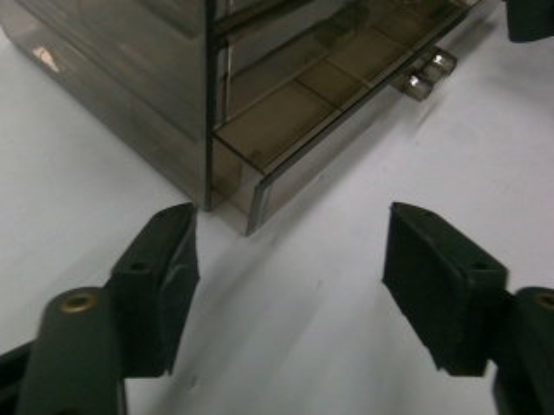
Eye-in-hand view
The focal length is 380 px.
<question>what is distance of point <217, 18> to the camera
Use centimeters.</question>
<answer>Looks like 7.8 centimeters.</answer>
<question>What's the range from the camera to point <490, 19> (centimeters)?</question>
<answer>About 25.0 centimeters from the camera.</answer>
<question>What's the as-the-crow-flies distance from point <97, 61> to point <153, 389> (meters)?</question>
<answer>0.103 meters</answer>
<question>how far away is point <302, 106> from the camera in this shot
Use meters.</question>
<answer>Maybe 0.171 meters.</answer>
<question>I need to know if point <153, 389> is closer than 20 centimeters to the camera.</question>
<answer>Yes.</answer>
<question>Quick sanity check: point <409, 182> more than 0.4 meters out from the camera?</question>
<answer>No.</answer>
